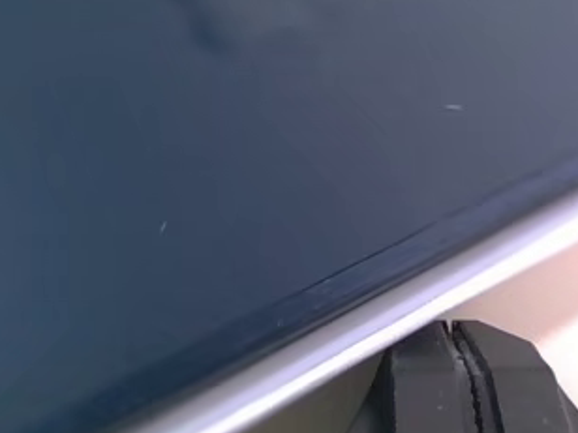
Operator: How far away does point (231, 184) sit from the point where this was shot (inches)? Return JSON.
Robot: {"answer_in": 3}
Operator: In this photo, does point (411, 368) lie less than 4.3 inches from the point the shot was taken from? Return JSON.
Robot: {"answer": true}
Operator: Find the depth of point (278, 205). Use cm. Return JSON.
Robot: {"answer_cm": 9}
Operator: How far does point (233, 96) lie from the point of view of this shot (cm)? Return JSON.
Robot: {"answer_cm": 9}
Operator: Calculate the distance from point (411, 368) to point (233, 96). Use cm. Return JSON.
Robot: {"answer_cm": 4}
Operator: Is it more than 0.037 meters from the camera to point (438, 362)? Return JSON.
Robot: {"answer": true}
